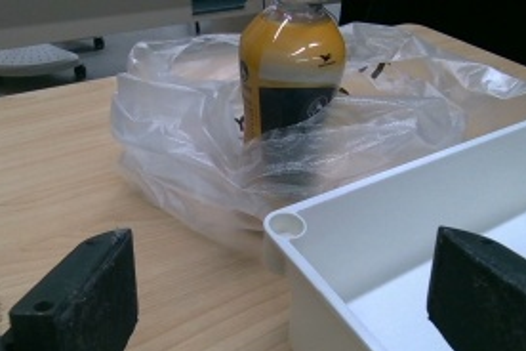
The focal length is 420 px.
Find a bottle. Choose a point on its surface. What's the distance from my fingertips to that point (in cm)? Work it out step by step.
Where the fingertips would meet: pixel (275, 256), depth ≈ 11.4 cm
Bottle: pixel (292, 69), depth ≈ 20.7 cm
Ahead = object depth - fingertip depth = 20.7 - 11.4 = 9.3 cm
Right of the fingertips ≈ 1.6 cm
Down from the fingertips ≈ -8.7 cm
Distance = sqrt(ahead^2 + right^2 + down^2) = sqrt(9.3^2 + 1.6^2 + (-8.7)^2) = 12.8 cm
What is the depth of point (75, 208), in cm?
30.4
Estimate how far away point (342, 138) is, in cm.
21.1
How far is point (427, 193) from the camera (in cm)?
23.8
